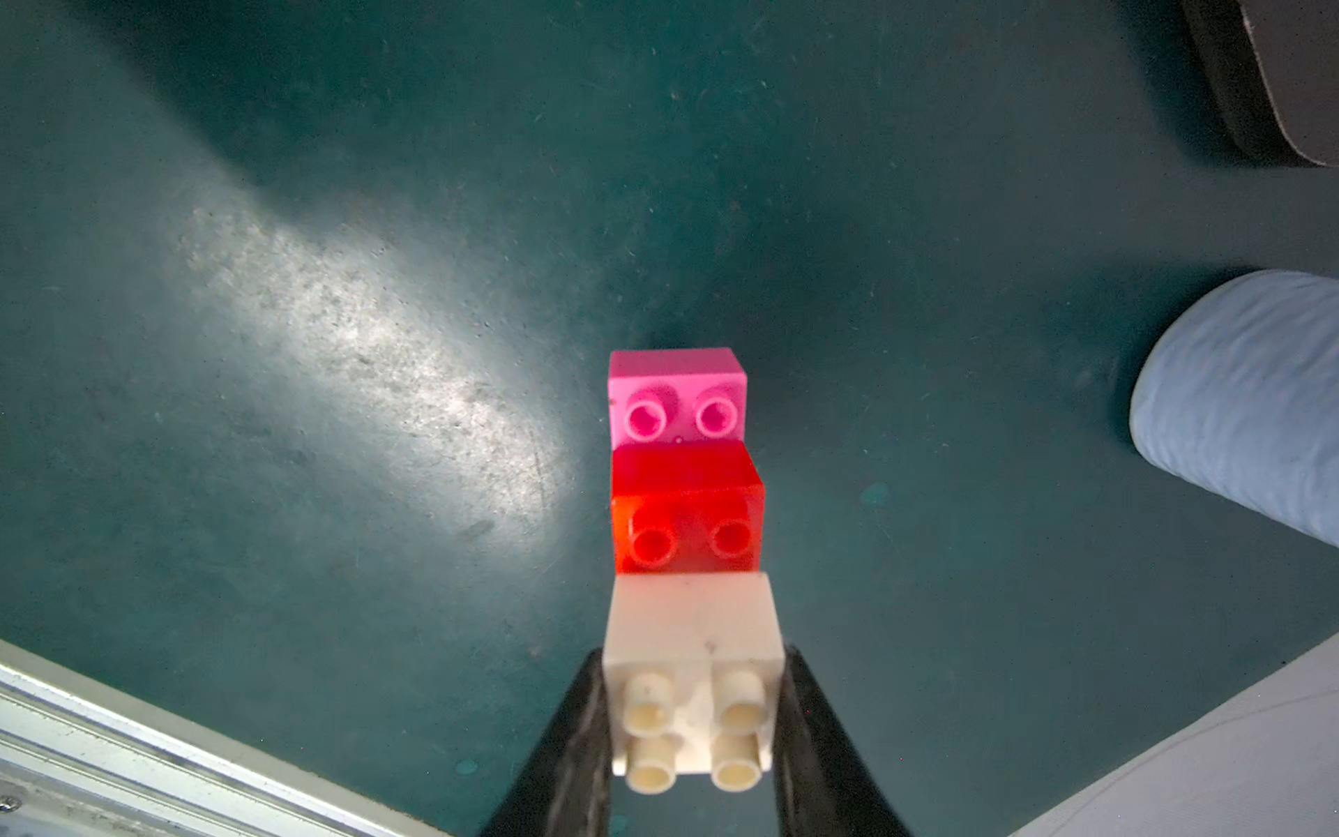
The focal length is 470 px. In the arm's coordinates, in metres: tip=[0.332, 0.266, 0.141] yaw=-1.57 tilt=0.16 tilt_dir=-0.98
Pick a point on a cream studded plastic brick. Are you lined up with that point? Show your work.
Cream studded plastic brick: pixel (693, 639)
Going straight down, the gripper lands at: (681, 678)
Offset right in the image ≈ 0.002 m
Offset up in the image ≈ 0.013 m
Image right, in the arm's axes = (cos(yaw), sin(yaw)) = (cos(-1.57), sin(-1.57)) = (0.001, -1.000)
Image up, in the arm's axes = (-sin(yaw), cos(yaw)) = (1.000, 0.001)
Move = offset right × image right + offset up × image up = 0.002 × (0.001, -1.000) + 0.013 × (1.000, 0.001) = (0.013, -0.002) m
Goal = tip + move = (0.332, 0.266) + (0.013, -0.002) = (0.345, 0.264) m
Length of the move = √(0.013² + (-0.002)²) = 0.013 m
Lined up (within 0.02 m)? 0.013 < 0.02, so yes
